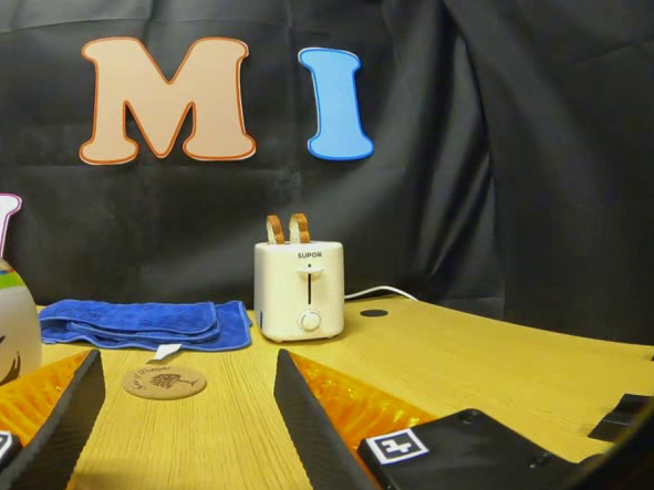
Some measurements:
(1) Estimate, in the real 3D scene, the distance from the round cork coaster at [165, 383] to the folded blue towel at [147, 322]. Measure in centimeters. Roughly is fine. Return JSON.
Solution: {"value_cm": 19}
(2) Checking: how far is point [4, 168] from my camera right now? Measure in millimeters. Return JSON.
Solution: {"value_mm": 488}
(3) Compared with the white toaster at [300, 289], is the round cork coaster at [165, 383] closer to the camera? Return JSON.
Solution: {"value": true}
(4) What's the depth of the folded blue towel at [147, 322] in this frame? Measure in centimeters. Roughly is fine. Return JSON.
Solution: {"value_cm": 49}
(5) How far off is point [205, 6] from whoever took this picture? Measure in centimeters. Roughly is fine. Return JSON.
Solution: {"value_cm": 65}
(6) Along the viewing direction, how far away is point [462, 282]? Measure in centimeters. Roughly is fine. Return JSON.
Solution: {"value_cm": 90}
